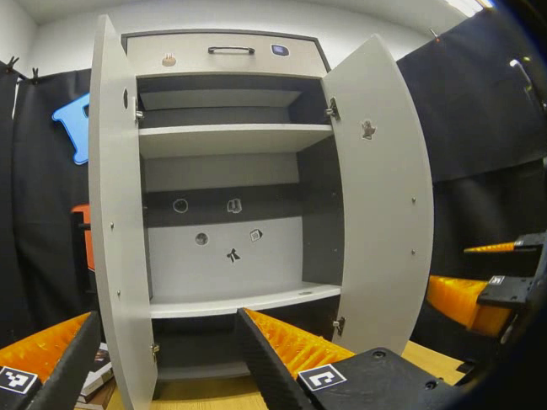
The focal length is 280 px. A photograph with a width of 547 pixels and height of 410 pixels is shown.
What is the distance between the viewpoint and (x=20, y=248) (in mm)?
747

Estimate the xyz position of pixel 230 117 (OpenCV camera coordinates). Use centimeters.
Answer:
(-13.2, -34.0, 87.6)

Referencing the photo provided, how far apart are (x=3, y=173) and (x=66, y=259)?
1.669ft

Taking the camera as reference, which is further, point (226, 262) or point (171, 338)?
point (226, 262)

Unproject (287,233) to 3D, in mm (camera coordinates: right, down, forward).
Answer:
(53, 111, 940)

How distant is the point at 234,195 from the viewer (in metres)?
0.873

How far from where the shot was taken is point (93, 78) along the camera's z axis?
254 mm

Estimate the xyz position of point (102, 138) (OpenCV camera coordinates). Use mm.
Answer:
(-200, -94, 267)

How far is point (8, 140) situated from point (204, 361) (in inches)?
48.72

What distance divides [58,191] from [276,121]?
0.961 metres

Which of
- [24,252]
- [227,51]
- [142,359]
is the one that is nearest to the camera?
[142,359]

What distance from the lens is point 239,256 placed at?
2.870ft

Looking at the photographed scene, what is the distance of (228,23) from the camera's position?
1709mm

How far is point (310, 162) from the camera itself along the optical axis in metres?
0.856

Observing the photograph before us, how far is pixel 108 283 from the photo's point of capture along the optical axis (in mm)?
243

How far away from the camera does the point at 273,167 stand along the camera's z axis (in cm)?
92.7

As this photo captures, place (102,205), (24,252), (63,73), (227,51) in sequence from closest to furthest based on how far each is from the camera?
1. (102,205)
2. (227,51)
3. (24,252)
4. (63,73)

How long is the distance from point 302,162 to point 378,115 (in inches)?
16.88

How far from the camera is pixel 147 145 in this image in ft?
2.035

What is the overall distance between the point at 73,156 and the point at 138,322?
96.9 cm

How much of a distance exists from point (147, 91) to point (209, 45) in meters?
0.228

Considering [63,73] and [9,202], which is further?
[63,73]

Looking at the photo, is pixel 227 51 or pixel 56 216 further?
pixel 56 216
